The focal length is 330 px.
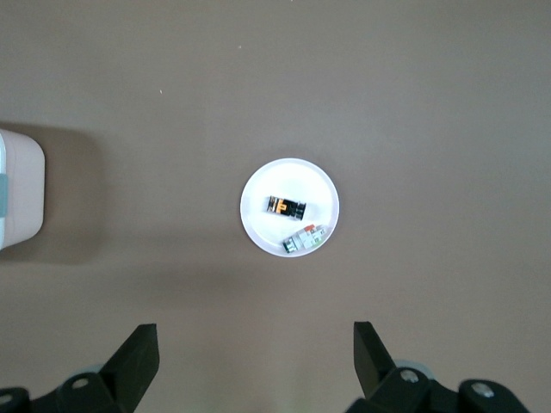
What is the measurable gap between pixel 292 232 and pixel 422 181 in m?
0.27

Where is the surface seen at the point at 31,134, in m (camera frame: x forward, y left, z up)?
(0.615, 0.459, 0.137)

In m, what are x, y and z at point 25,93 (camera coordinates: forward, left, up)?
(0.609, 0.465, 0.212)

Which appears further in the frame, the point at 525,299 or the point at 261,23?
the point at 525,299

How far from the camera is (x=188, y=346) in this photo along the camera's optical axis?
658 mm

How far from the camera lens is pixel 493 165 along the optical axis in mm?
640

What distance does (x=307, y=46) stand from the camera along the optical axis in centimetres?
61.4

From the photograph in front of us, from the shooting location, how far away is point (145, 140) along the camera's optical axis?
2.040 ft

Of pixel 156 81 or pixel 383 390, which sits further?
pixel 156 81

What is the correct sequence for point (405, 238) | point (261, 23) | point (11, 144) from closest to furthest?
point (11, 144) → point (261, 23) → point (405, 238)

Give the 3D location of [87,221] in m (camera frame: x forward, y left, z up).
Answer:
(0.632, 0.363, -0.026)

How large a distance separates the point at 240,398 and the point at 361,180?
1.640 feet

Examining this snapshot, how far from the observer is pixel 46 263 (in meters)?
0.64

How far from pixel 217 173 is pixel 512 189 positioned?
1.884 ft

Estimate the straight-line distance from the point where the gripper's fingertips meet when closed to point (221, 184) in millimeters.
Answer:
489

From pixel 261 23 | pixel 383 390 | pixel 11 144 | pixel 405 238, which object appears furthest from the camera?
pixel 405 238

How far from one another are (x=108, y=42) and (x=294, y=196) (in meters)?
0.44

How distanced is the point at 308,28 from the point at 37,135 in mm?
542

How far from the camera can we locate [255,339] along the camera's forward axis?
66.0cm

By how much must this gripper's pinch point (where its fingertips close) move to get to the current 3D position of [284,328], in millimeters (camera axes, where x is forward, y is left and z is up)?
(495, -25, -179)

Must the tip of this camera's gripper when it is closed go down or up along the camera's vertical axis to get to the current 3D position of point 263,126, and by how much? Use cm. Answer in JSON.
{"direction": "up", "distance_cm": 21.2}

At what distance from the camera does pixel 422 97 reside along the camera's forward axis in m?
0.63

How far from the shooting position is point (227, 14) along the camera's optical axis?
605 millimetres

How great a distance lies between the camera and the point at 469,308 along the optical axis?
0.66 m

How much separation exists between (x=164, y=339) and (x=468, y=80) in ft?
2.54

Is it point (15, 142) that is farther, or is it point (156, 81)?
point (156, 81)

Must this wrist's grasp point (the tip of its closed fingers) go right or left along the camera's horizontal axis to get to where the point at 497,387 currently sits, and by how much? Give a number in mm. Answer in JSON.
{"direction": "right", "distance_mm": 74}
